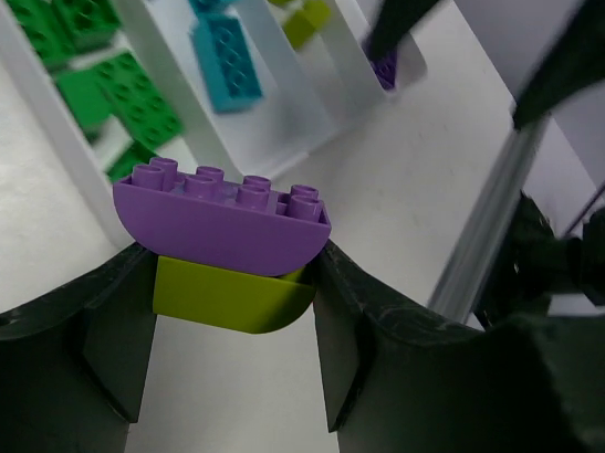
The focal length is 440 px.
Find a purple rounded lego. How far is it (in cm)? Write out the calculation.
Location: (197, 218)
Edge pixels: (114, 197), (327, 239)
Size in the image = sqrt((327 - 114)^2 + (239 - 197)^2) = 217 px
Real size ≈ 6.2 cm
Depth = focal length * real size / size in the image = 440 * 6.2 / 217 = 12.6 cm
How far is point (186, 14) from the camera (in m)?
0.320
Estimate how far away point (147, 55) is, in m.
0.281
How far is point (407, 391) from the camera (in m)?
0.057
